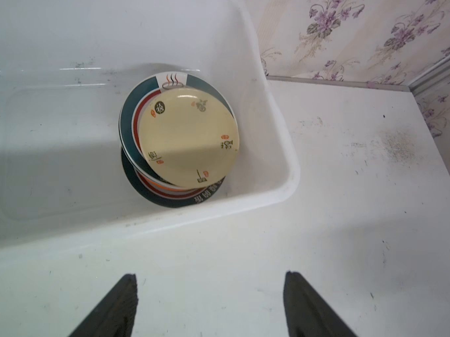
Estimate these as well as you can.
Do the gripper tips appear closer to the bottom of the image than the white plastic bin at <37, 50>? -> Yes.
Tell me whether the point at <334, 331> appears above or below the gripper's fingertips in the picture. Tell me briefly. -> In the picture, the point at <334, 331> is below the gripper's fingertips.
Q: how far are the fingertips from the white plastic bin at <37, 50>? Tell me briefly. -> 41.8 centimeters.
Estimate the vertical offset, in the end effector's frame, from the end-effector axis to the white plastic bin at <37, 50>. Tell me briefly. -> Shift 7.5 centimeters up.
